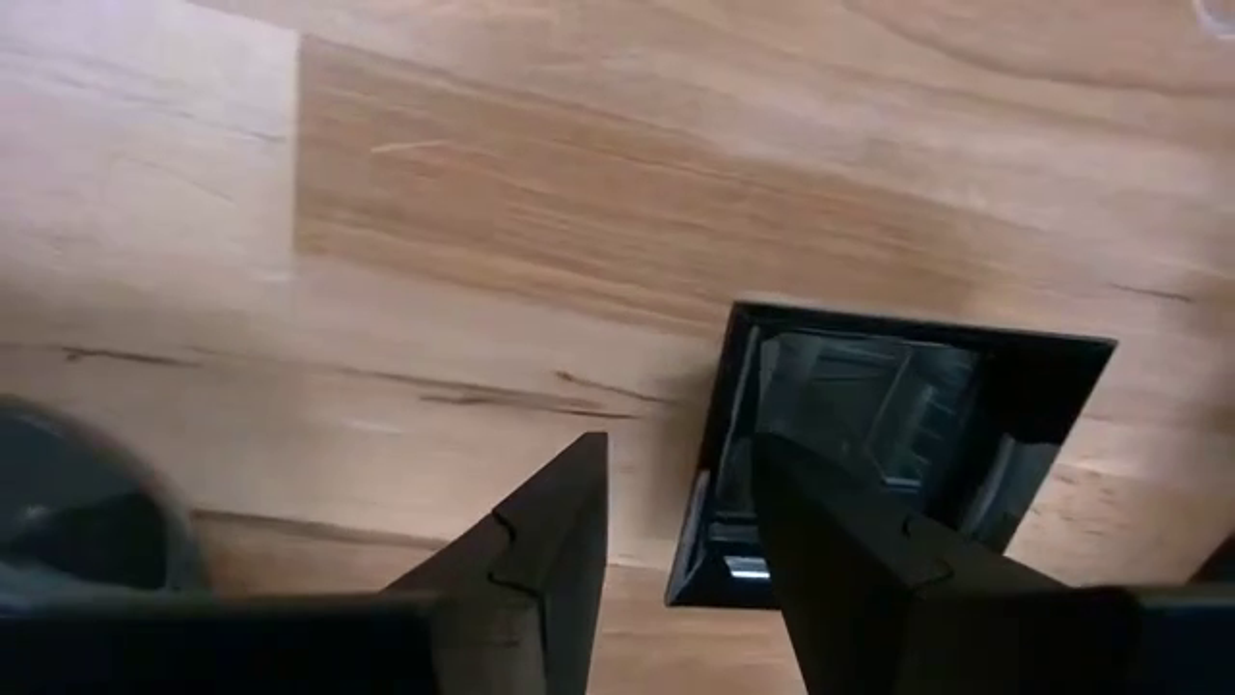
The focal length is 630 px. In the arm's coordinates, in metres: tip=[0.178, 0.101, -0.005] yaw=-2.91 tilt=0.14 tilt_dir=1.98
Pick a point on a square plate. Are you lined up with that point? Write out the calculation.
Square plate: pixel (888, 454)
Where the gripper would land: (684, 417)
Gap right in the image ≈ 0.041 m
Gap up in the image ≈ -0.009 m
Image right, in the arm's axes = (cos(yaw), sin(yaw)) = (cos(-2.91), sin(-2.91)) = (-0.973, -0.230)
Image up, in the arm's axes = (-sin(yaw), cos(yaw)) = (0.230, -0.973)
Move = gap right × image right + gap up × image up = 0.041 × (-0.973, -0.230) + (-0.009) × (0.230, -0.973) = (-0.042, -0.001) m
New position = tip + move = (0.178, 0.101) + (-0.042, -0.001) = (0.136, 0.100) m
Distance to move = √((-0.042)² + (-0.001)²) = 0.042 m
Lined up (within 0.02 m)? 0.042 ≥ 0.02, so no
